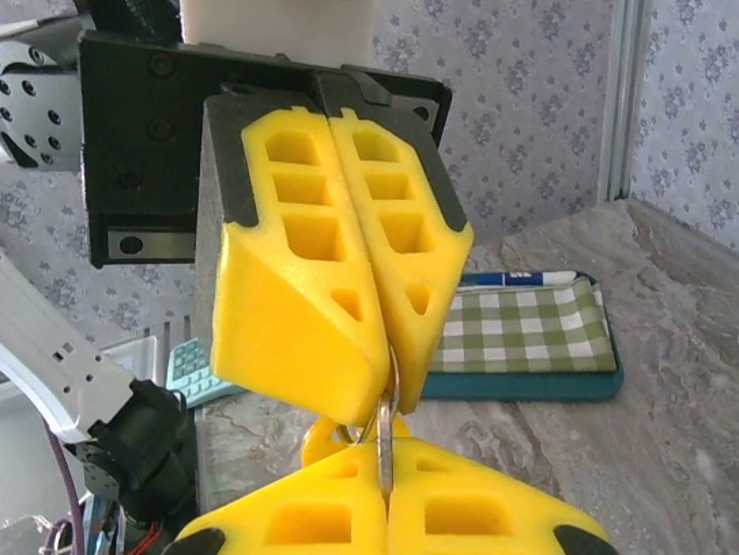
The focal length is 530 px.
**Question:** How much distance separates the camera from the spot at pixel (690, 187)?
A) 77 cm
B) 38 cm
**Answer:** A)

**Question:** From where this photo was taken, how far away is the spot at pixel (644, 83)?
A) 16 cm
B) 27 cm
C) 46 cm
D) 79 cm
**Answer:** D)

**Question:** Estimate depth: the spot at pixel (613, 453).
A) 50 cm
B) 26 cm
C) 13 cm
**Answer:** A)

